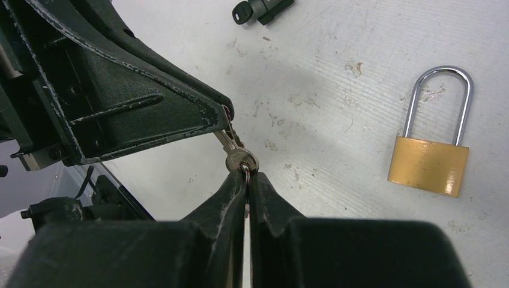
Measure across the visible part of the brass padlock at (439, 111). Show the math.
Physical span ≈ 11.6 cm
Endpoints: (422, 189), (450, 66)
Span in pixels = √((450 - 422)² + (189 - 66)²) = 126 px
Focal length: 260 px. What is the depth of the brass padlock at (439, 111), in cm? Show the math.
Depth = focal length · physical span / span in pixels = 260 · 11.6 / 126 = 23.9 cm
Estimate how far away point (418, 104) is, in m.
0.252
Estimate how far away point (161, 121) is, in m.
0.138
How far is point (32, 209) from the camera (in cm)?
37.3
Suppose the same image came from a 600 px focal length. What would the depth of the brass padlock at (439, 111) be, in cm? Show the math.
Depth = focal length · physical span / span in pixels = 600 · 11.6 / 126 = 55.2 cm
